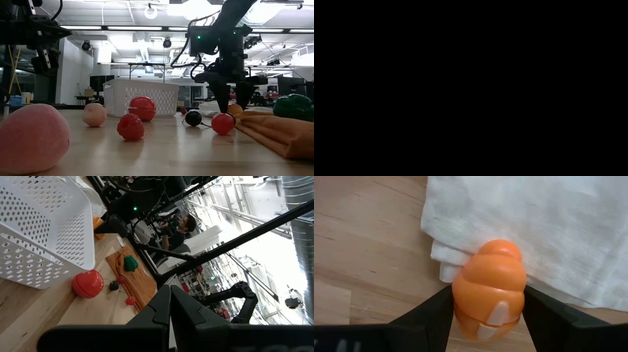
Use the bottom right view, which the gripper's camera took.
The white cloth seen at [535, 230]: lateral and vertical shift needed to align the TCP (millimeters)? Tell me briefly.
The move is 27 millimeters to the right and 41 millimeters up.
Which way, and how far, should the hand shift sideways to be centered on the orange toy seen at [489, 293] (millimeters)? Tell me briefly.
Best guess: 3 millimeters to the left.
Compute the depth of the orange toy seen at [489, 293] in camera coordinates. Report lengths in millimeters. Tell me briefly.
It's 81 millimeters away.
